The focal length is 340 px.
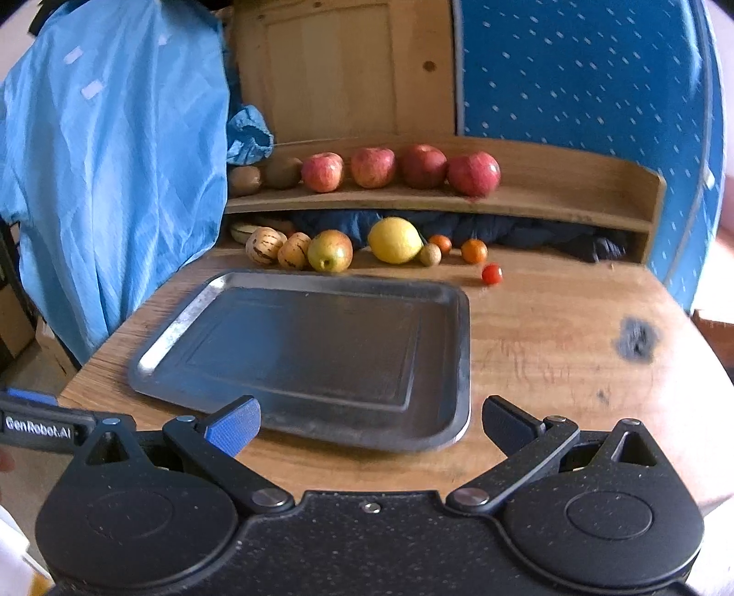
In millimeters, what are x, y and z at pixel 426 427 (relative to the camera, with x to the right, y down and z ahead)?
(41, 84, 246)

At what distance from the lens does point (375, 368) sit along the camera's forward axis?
30.1 cm

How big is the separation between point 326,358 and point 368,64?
0.438m

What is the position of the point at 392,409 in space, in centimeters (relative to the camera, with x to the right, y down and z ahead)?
(1.6, 7.4, 26.5)

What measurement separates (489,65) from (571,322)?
37.3cm

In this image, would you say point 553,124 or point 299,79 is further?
point 299,79

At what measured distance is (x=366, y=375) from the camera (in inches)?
11.57

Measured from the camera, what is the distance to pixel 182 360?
0.314 metres

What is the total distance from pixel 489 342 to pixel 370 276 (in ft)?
0.500

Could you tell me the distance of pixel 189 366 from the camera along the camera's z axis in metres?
0.309

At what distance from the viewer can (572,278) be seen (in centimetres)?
38.3

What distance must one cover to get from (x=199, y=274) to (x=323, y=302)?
0.217 meters

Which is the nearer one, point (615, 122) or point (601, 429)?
point (601, 429)

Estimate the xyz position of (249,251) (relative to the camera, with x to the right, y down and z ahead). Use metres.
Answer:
(-0.165, -0.088, 0.435)

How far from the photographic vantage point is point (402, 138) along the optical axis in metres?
0.468

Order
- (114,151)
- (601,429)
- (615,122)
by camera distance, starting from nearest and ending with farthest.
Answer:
(601,429) → (114,151) → (615,122)

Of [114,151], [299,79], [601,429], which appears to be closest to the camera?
[601,429]

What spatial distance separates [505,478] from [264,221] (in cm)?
52.2

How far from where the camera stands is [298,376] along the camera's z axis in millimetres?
297

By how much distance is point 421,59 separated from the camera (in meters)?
0.395

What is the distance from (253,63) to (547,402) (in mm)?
632

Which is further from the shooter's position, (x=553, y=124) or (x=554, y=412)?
(x=553, y=124)

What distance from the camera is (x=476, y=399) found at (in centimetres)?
26.4
